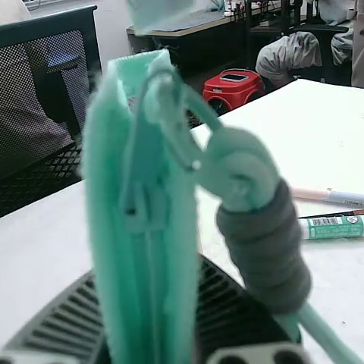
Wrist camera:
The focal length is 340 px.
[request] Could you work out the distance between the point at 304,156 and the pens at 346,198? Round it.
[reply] 10 cm
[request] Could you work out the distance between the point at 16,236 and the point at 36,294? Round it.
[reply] 11 cm
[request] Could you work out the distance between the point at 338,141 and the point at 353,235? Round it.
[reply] 19 cm
